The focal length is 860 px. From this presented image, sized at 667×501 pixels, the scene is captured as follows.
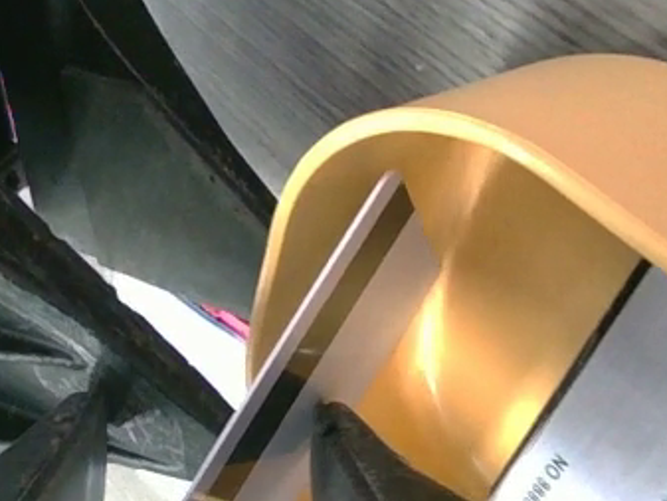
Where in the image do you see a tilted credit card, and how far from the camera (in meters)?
(276,389), 0.132 meters

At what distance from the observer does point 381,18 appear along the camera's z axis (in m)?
0.162

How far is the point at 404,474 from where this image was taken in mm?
105

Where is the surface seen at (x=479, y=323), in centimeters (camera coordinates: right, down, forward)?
(2.6, 1.3, 15.9)

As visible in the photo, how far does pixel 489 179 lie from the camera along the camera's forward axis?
139 millimetres

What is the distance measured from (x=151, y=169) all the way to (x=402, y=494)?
91mm

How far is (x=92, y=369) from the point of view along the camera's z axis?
0.448ft

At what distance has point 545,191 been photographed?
135mm

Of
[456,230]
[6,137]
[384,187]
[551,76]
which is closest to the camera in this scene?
[551,76]

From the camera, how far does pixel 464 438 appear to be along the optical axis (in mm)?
171

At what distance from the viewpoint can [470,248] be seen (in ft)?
0.498

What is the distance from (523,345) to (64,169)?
3.84 inches

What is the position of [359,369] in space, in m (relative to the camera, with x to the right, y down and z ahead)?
(0.004, 0.021, 0.151)

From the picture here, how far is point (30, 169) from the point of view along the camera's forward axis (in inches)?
7.06

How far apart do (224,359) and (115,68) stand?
11.3 centimetres

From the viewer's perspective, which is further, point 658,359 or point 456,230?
point 456,230

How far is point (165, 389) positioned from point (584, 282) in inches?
2.65

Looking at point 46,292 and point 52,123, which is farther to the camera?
point 52,123
